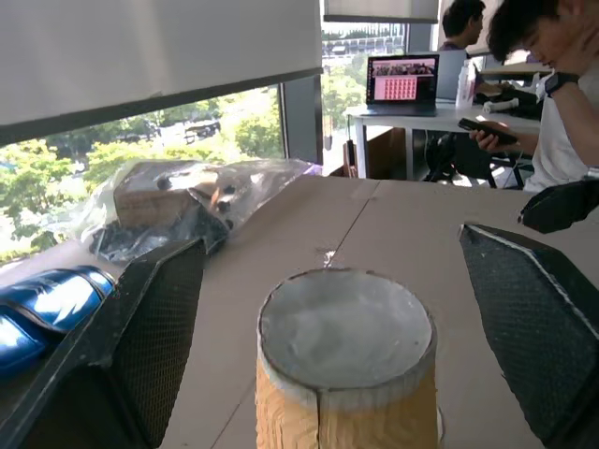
* **viewer distance to the point at (140, 47):** 740 mm.
* **larger camera distance the point at (155, 407) or the point at (94, 208):** The point at (94, 208).
* **the point at (542, 283) vs the point at (234, 214) farther:** The point at (234, 214).
